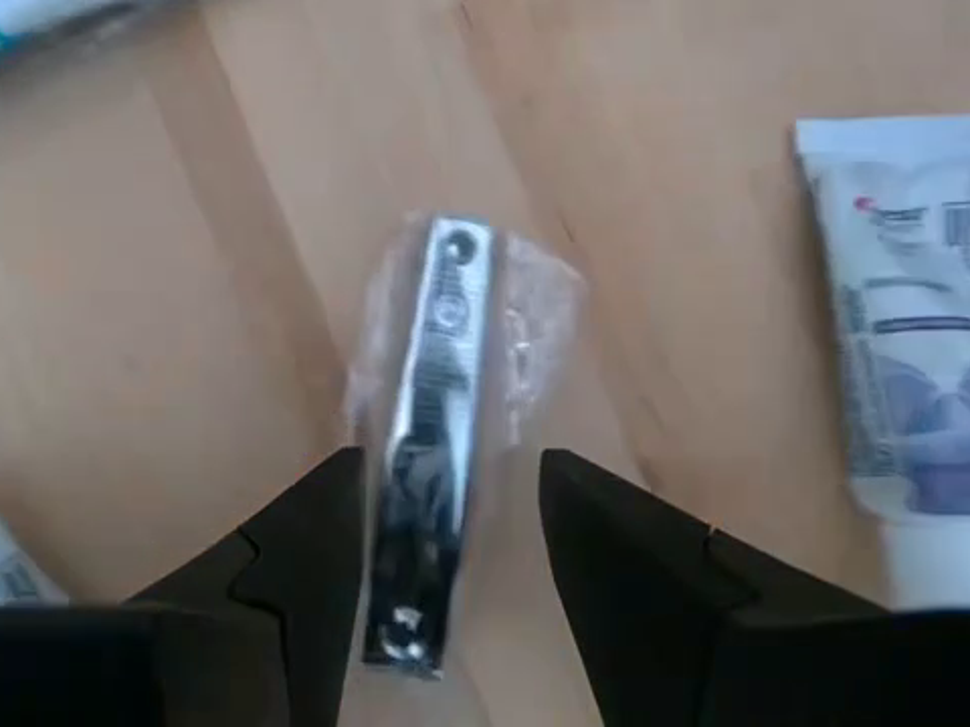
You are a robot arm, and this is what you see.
The side-to-side move that centers the gripper on the white tube located at <916, 346> is 8.7 centimeters right.
For pointing at the white tube located at <916, 346>, the required shift in the wrist image is up.
